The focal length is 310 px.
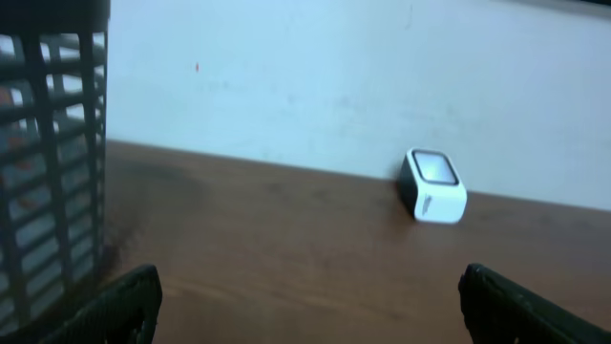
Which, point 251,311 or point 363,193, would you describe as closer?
point 251,311

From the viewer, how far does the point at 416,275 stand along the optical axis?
1.324 feet

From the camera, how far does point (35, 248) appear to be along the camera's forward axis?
211 mm

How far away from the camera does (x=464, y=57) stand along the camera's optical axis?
55.1 cm

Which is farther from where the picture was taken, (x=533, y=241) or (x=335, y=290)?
(x=533, y=241)

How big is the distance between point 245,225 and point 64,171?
0.25m

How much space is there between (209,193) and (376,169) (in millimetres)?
337

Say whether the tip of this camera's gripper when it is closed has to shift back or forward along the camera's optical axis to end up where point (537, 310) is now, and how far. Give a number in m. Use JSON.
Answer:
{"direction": "back", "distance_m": 0.030}

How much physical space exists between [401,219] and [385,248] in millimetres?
98

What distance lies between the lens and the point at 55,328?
6.2cm

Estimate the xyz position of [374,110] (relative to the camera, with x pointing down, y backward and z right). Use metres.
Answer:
(-0.120, -0.592, 0.125)

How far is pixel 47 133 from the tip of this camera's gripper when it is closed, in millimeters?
202

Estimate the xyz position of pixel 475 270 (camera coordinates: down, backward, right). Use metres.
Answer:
(0.027, -0.087, 0.047)

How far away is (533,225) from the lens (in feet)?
1.88

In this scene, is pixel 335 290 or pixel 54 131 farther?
pixel 335 290

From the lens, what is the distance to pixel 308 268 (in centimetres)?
38.3

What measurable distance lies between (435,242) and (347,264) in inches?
6.54

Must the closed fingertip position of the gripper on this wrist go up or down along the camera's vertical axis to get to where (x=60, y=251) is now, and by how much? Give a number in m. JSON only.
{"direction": "down", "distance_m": 0.027}

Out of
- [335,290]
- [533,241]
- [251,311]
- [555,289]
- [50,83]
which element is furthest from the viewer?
[533,241]

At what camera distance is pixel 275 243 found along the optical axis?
416 mm

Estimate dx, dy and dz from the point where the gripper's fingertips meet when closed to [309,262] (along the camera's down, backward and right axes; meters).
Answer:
(0.079, -0.299, 0.002)

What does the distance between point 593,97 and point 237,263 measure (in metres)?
0.71

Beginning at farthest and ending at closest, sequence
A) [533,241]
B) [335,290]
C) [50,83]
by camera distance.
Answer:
[533,241]
[335,290]
[50,83]

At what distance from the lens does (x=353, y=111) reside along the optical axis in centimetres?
59.3

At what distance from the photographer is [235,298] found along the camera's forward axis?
0.33 meters

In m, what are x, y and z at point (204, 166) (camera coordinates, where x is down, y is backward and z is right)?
(-0.012, -0.582, -0.196)

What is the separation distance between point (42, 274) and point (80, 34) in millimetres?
174
